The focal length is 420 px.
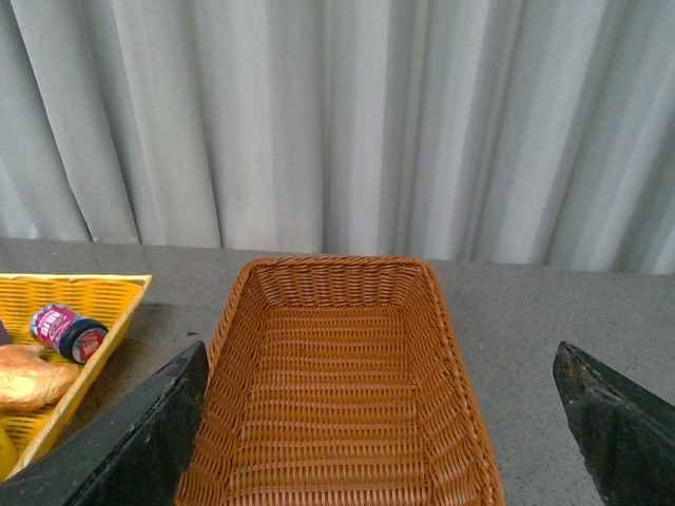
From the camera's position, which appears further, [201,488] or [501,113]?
[501,113]

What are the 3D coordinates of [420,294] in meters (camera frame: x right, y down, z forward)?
(0.100, 0.044, 0.510)

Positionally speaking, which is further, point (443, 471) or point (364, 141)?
point (364, 141)

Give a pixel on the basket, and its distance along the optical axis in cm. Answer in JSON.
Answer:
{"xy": [328, 369], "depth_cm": 45.4}

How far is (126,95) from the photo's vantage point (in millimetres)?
592

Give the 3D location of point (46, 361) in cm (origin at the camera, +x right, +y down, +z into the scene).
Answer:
(-32.2, 11.4, 46.0)

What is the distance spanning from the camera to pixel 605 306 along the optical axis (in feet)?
1.887

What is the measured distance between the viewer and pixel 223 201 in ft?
2.250

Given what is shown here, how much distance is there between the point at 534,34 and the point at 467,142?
0.154m

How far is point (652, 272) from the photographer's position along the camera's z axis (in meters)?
0.647

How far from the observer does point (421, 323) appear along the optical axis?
47.8cm

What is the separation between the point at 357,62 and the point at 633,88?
36.2cm

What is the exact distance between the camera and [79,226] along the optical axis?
27.65 inches

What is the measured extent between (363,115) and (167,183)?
31.3 centimetres

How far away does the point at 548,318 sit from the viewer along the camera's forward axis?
1.802ft

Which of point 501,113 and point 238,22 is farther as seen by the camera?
point 501,113

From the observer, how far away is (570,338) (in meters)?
0.516

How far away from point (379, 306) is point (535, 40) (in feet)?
1.312
